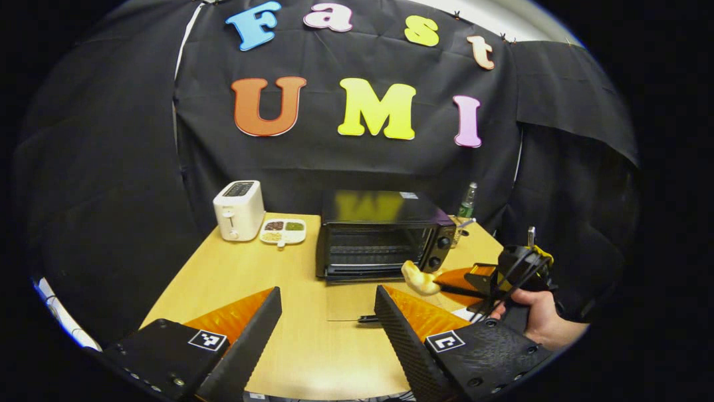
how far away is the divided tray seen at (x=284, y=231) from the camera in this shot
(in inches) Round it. approximately 26 in
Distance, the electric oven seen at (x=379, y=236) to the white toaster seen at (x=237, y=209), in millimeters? approximately 410 mm
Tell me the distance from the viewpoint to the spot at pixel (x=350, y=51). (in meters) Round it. approximately 0.65 m
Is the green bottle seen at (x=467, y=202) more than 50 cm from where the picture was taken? yes
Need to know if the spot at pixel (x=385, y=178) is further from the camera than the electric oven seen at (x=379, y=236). yes
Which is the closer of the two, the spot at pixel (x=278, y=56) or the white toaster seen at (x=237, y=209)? the white toaster seen at (x=237, y=209)
